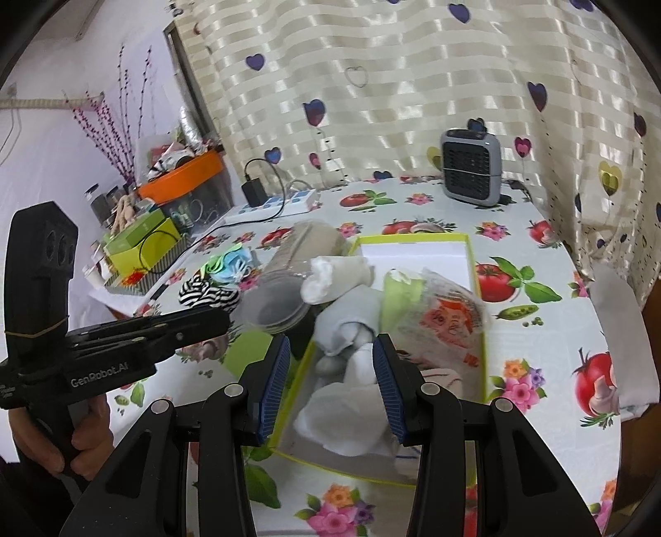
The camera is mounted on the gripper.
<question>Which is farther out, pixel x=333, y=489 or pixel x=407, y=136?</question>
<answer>Pixel x=407, y=136.</answer>
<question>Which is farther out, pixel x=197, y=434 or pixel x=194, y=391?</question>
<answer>Pixel x=194, y=391.</answer>
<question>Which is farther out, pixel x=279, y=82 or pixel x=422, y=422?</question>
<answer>Pixel x=279, y=82.</answer>
